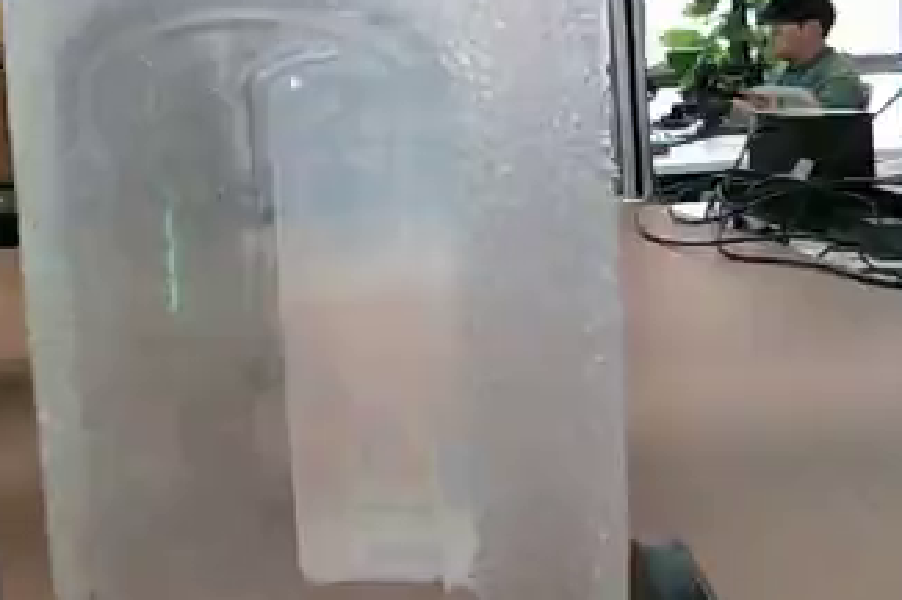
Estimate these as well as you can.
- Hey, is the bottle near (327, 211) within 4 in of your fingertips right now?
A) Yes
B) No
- A
